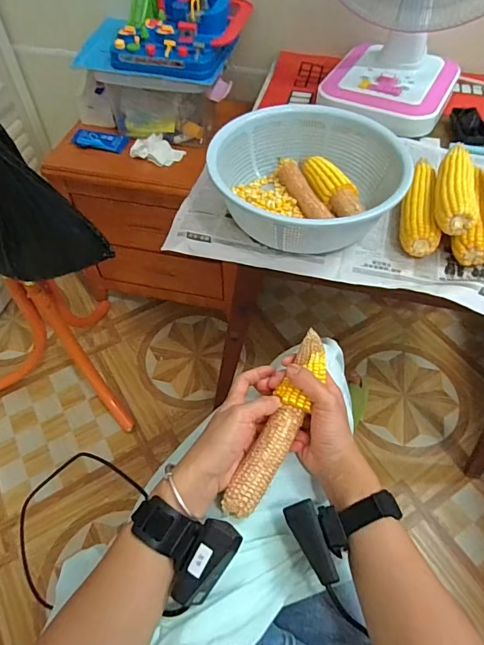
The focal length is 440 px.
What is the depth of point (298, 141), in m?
0.642
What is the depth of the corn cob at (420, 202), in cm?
68.0
